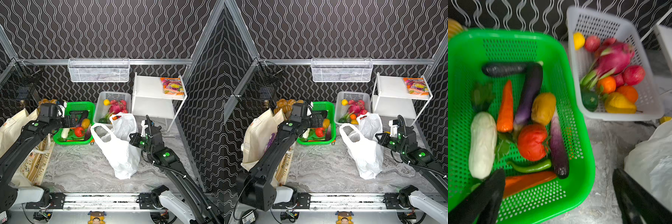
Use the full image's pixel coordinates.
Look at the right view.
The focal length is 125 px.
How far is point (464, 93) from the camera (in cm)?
27.9
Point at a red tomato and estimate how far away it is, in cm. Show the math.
Location: (532, 142)
Edges: (516, 141), (542, 142)
Apparent size = sqrt((542 - 516)^2 + (142 - 141)^2) = 26 px
Actual size: about 5.6 cm
Distance = focal length * actual size / apparent size = 125 * 5.6 / 26 = 26.9 cm
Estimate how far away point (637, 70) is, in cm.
37.2
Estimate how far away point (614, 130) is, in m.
0.41
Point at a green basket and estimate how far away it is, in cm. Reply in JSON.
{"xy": [585, 165], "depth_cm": 26.2}
